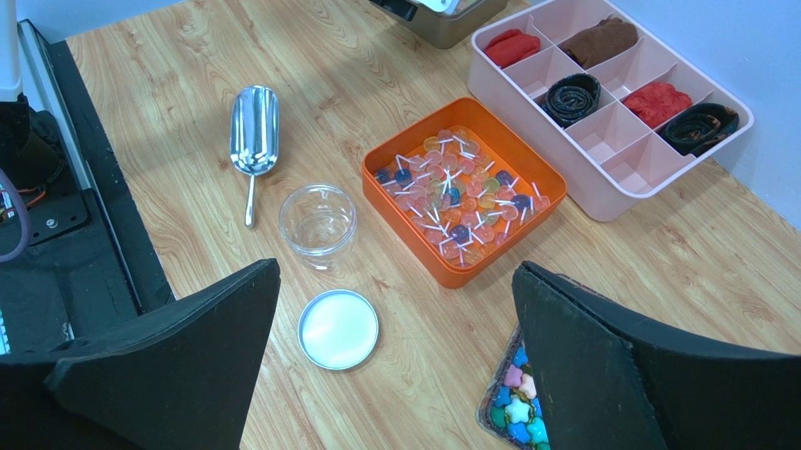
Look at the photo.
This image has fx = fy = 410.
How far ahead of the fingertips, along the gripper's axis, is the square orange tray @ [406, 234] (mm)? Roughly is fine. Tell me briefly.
207 mm along the approach axis.
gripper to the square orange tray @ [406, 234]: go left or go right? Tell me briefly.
Hmm, right.
